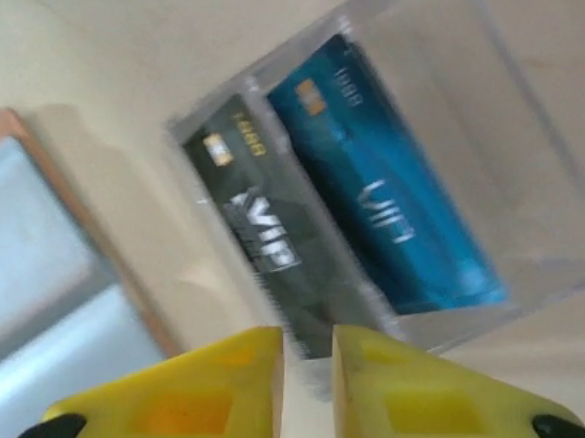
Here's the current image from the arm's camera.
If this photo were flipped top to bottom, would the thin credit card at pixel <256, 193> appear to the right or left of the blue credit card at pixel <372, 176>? left
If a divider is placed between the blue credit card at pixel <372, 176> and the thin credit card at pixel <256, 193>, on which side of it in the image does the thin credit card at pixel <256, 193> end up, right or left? left
